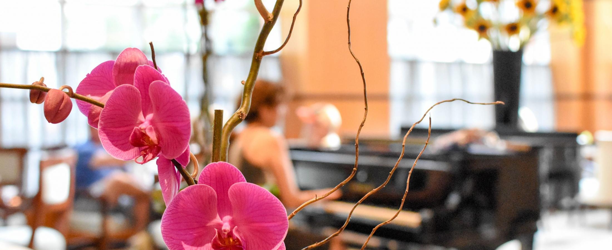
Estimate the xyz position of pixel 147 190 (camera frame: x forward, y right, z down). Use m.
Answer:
(4.74, -1.27, 0.53)

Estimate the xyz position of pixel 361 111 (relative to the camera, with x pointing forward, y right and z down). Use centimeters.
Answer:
(819, 77, -19)

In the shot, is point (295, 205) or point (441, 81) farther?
point (441, 81)

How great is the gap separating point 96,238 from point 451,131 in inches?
119

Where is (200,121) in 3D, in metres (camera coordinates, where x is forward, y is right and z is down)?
(1.03, -0.18, -0.01)

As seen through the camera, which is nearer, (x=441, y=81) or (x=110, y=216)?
(x=110, y=216)

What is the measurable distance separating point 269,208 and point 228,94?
799 centimetres

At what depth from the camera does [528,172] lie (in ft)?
10.9

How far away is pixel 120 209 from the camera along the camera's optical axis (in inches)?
219

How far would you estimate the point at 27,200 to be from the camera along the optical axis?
376 centimetres

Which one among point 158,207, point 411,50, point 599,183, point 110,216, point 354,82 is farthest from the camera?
point 411,50

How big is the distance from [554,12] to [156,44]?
542cm

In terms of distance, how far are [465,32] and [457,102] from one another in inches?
49.1

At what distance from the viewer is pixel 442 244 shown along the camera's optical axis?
2979 mm

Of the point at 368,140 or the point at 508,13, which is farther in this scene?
the point at 508,13

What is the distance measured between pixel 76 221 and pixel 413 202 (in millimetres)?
2361

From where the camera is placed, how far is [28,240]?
3146 millimetres

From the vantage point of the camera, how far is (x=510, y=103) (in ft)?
14.7

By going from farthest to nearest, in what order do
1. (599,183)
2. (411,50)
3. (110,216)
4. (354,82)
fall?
(411,50) > (354,82) > (599,183) > (110,216)

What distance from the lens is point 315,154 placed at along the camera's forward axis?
3898 millimetres

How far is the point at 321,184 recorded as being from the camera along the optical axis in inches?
148

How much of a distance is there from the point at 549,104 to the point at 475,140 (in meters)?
8.33

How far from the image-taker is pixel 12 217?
6562mm
